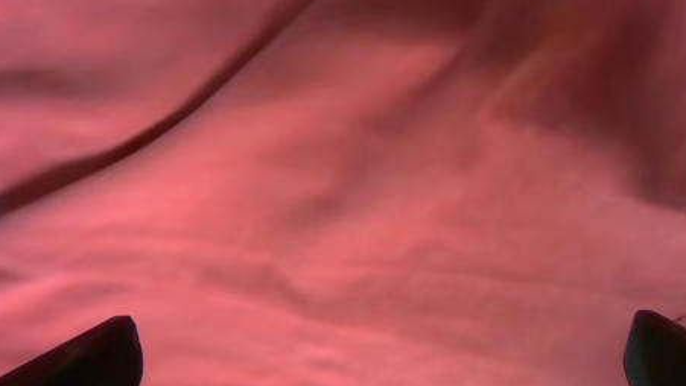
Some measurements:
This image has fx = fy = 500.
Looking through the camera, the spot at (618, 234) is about 5.4 in away.
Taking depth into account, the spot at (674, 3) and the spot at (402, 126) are 3.0 in apart.
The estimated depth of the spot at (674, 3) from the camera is 4.3 in.
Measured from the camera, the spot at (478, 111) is 5.4 in away.
